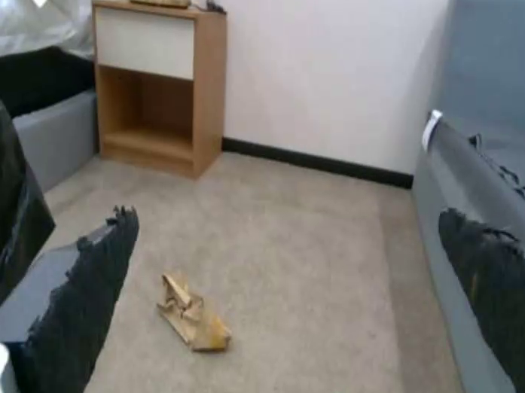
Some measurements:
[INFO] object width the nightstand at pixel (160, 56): 19.5 inches
